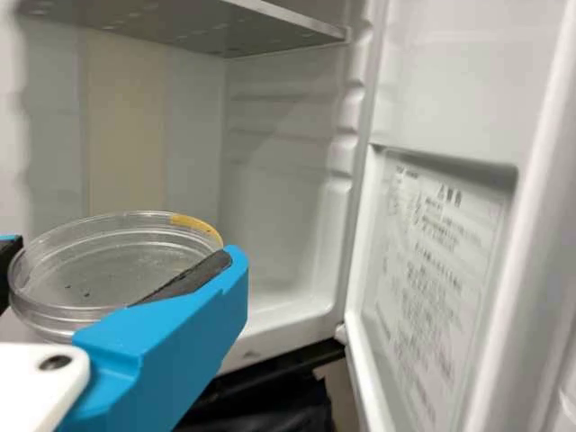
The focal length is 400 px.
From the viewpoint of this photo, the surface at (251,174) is 54 cm away.
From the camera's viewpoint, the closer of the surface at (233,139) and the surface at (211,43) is the surface at (211,43).
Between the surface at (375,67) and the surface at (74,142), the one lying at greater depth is the surface at (74,142).
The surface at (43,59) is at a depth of 43 cm.
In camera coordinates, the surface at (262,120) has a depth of 51 cm.
